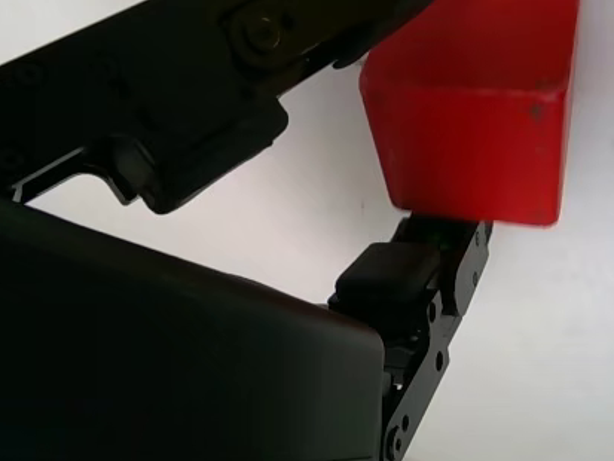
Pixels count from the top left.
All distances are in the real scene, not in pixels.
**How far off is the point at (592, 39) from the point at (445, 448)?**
49.6 cm

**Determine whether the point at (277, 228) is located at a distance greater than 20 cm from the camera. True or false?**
true

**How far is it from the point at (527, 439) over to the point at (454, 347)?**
15.5 cm

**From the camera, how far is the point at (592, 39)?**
15.4 cm

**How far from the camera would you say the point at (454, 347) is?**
36.5 cm

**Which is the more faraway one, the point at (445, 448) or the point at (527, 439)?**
the point at (445, 448)

